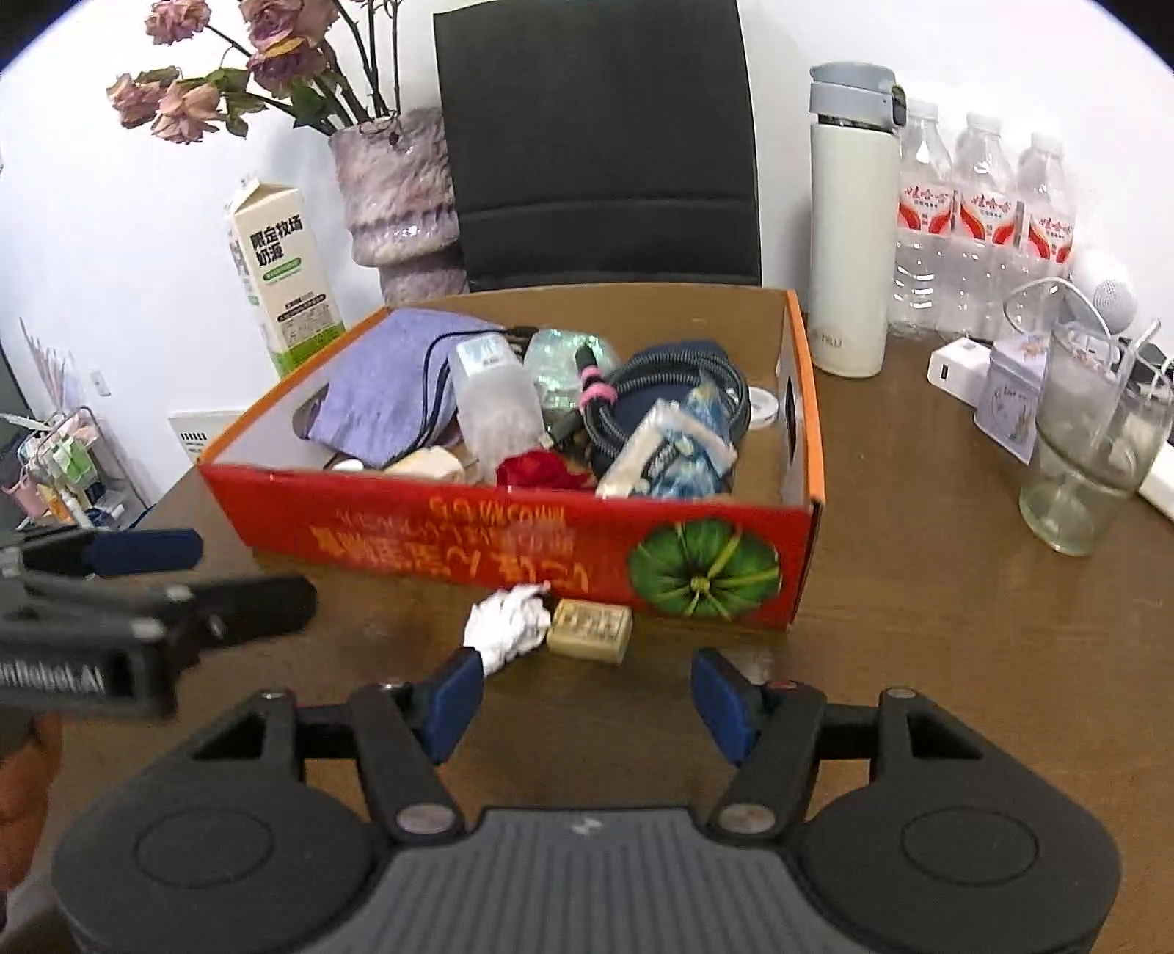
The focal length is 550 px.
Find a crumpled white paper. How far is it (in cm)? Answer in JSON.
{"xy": [511, 624], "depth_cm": 21.0}
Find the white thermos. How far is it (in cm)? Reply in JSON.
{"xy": [852, 221], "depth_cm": 29.0}
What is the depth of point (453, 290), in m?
0.49
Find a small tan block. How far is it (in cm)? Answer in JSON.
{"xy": [591, 628], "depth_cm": 21.9}
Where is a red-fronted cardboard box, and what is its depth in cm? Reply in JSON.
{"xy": [441, 544], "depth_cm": 23.3}
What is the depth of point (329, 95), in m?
0.34
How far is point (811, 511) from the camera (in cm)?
17.0
